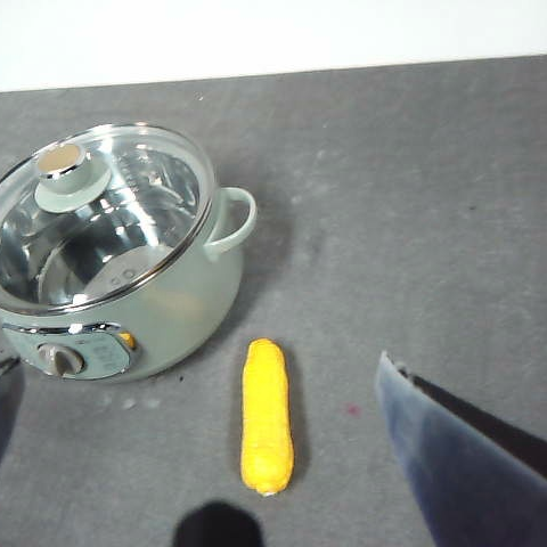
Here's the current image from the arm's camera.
Hey, how wide's the yellow corn located at <267, 450> in millimeters? Number only.
37
Estimate how far the lid located at <41, 247> lies from the pot located at <103, 255> in the physical scene. Give it in millimeters. Number only.
69
What is the maximum extent of the yellow corn located at <267, 450> in millimeters? Number only.
130
